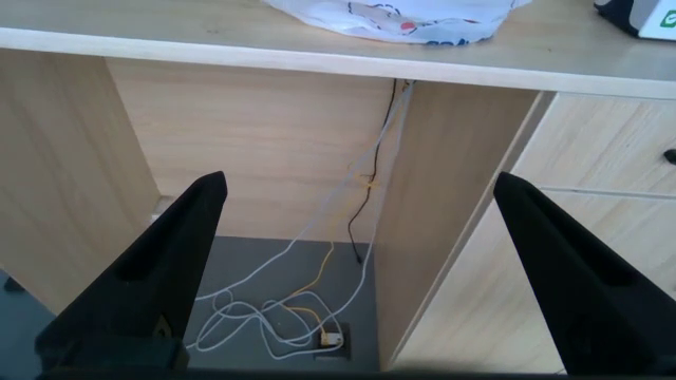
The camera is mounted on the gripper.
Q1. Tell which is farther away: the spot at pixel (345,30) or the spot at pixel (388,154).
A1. spot at pixel (388,154)

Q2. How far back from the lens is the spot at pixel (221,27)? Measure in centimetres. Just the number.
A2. 35.0

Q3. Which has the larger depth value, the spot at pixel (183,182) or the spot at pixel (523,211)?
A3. spot at pixel (183,182)

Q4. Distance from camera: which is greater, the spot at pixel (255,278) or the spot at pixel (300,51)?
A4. spot at pixel (255,278)

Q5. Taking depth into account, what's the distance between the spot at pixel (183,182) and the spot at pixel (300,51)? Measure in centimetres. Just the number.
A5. 92.3

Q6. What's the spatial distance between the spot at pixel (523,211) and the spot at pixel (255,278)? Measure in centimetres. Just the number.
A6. 118.5

